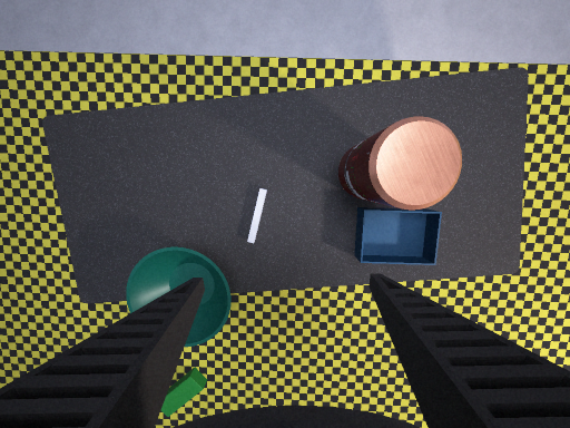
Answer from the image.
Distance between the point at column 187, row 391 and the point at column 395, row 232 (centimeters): 34.3
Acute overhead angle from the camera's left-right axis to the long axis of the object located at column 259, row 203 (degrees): 76
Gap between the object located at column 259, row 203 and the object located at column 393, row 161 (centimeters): 8.8
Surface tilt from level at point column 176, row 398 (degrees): 1
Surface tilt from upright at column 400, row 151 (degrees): 90
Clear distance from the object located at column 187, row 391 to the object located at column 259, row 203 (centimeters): 19.7
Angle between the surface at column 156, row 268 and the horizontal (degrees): 52
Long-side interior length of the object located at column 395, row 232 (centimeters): 8.2
